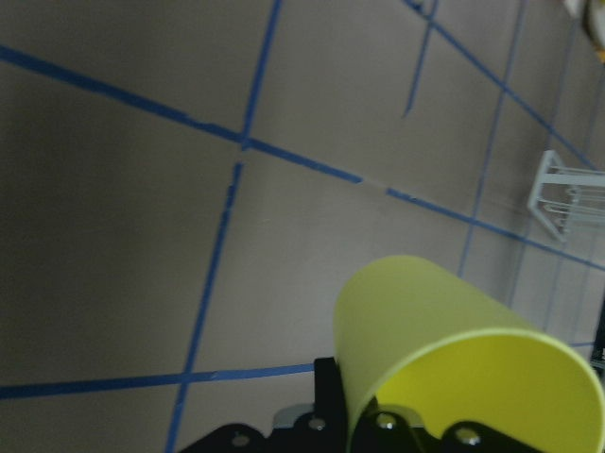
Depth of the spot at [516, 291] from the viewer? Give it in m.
0.930

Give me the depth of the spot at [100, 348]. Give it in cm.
37.2

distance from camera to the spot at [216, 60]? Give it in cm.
40.6

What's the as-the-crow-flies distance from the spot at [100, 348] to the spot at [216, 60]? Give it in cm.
27.6

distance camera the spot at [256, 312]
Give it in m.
0.476

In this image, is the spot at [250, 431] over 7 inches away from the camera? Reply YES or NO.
NO

